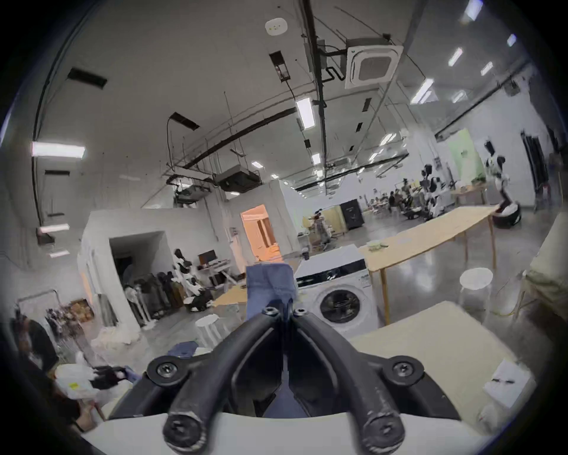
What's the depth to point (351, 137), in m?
7.69 m
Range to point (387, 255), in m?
1.28 m
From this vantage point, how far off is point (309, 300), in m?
1.30 m
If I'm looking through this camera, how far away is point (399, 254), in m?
1.18 m
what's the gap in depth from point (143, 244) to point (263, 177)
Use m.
4.27 m
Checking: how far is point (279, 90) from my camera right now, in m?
4.04 m
